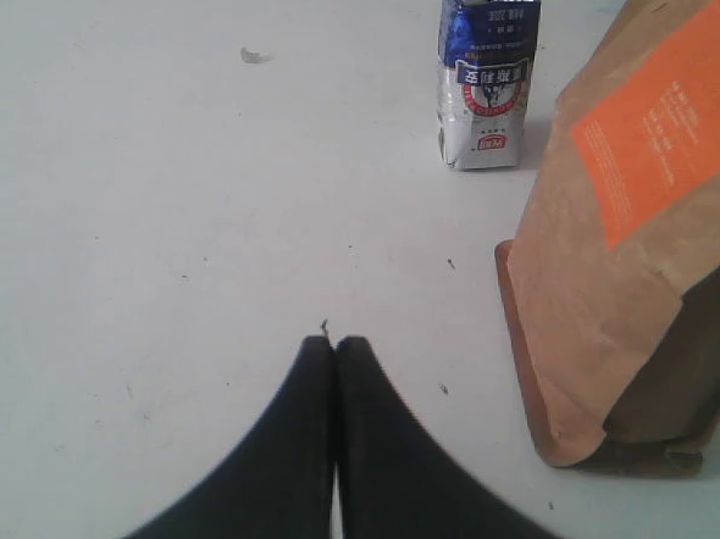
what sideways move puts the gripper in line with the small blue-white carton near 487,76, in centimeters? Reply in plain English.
The lateral offset of the small blue-white carton near 487,76 from the gripper fingertips is 8.6 centimeters right.

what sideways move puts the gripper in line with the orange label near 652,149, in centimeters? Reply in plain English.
The lateral offset of the orange label near 652,149 from the gripper fingertips is 9.8 centimeters right.

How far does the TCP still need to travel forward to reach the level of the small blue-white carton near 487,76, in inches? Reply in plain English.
Looking down the gripper's axis, the fingertips are behind the small blue-white carton near 487,76 by 9.3 inches.

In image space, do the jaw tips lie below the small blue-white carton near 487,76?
Yes.

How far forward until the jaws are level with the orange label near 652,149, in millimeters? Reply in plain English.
The axial distance from the jaws to the orange label near 652,149 is 82 millimeters.

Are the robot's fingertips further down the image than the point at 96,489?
No.

